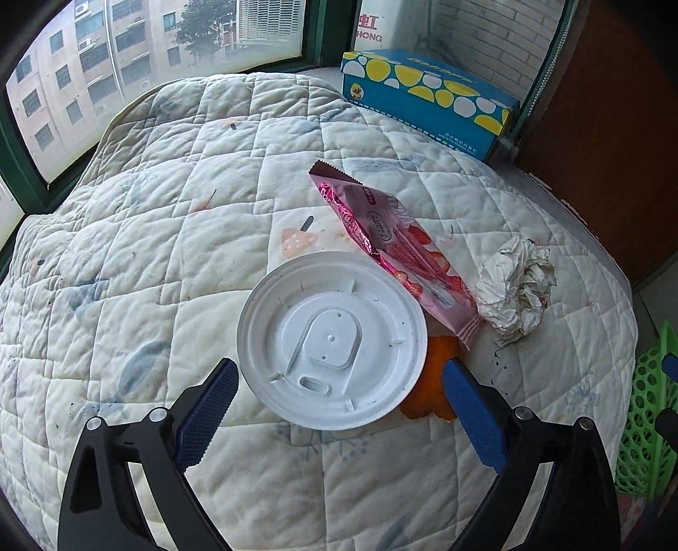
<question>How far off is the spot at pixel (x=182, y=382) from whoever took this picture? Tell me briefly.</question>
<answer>Close to 0.12 m.</answer>
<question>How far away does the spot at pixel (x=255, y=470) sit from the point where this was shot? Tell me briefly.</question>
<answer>Estimated at 0.11 m.</answer>
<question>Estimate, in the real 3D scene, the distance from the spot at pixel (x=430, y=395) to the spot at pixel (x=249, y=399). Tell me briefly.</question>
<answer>I'd say 0.09 m.</answer>
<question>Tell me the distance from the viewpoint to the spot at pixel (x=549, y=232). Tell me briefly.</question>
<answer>Roughly 0.21 m from the viewpoint.</answer>
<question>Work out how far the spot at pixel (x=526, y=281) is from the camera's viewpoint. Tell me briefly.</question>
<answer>I'd estimate 0.13 m.</answer>
